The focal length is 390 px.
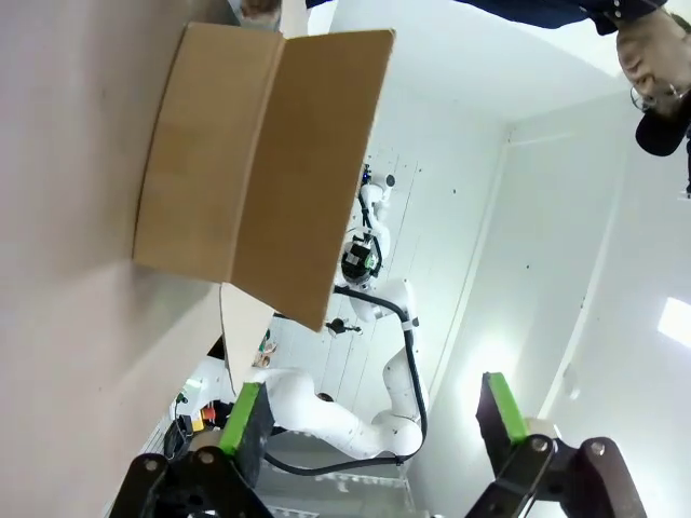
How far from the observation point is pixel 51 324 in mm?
258

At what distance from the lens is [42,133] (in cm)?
19.3

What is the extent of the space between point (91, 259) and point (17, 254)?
0.325 ft

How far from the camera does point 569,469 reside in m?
0.084

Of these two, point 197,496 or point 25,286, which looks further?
point 25,286

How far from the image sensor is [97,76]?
22.4cm

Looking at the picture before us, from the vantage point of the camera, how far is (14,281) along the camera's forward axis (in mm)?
204

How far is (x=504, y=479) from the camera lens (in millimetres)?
81

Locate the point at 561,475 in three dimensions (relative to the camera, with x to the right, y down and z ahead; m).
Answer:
(0.062, 0.057, 0.085)

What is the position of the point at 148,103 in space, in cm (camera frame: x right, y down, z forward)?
(-17.4, -15.2, 31.1)

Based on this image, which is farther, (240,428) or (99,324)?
(99,324)

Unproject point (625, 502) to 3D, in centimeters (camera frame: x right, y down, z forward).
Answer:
(6.8, 5.6, 6.2)

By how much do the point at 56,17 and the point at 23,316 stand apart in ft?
0.677

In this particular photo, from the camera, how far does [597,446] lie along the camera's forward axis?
80mm

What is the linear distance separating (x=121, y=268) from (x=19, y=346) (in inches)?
6.15

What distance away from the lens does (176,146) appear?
1.124 feet

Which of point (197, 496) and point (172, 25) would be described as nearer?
point (197, 496)

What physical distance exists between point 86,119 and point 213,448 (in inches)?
10.11

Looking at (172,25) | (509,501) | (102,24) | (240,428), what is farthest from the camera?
(172,25)

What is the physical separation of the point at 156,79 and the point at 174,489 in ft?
1.133

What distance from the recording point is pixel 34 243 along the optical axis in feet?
0.709

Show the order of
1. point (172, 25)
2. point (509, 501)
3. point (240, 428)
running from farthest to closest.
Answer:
point (172, 25) → point (240, 428) → point (509, 501)

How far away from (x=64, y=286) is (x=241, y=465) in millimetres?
260
